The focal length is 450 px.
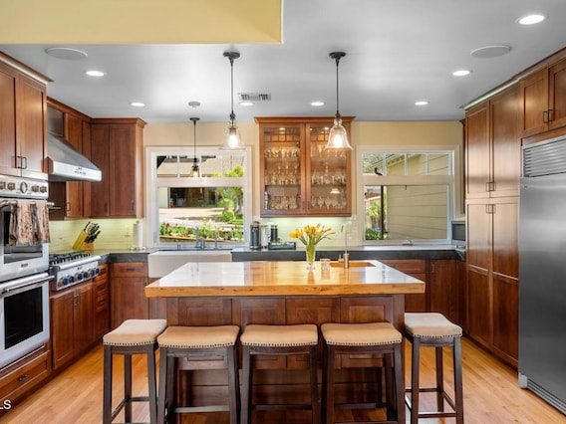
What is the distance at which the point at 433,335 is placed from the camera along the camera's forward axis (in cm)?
268

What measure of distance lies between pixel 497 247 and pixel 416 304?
51.0 inches

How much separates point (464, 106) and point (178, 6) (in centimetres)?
357

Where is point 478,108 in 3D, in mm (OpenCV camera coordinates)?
(1996, -1051, 4529)

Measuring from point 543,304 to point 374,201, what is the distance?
9.43 feet

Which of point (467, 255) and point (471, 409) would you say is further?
point (467, 255)

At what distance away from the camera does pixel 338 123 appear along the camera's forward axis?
338cm

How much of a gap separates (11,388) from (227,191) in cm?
330

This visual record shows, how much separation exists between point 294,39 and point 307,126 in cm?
251

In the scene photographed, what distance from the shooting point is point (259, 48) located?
313 centimetres

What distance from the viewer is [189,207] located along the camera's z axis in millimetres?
5914

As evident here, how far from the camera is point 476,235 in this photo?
4.56 metres

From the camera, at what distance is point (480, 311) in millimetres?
4478

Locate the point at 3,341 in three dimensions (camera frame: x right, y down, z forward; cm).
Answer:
(-194, 90, 312)

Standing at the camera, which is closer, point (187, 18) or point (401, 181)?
point (187, 18)

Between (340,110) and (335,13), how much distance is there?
2559 millimetres

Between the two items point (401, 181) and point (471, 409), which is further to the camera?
point (401, 181)

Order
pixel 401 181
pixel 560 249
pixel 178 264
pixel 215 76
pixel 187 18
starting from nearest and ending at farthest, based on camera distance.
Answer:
pixel 187 18 → pixel 560 249 → pixel 215 76 → pixel 178 264 → pixel 401 181

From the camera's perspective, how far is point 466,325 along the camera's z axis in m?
4.86

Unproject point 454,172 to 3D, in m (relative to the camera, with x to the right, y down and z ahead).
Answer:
(2.24, -0.51, 5.79)

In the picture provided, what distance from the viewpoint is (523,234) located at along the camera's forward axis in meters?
3.50

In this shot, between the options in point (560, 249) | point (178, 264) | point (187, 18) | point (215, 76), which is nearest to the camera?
point (187, 18)

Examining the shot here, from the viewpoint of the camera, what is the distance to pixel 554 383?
314 centimetres
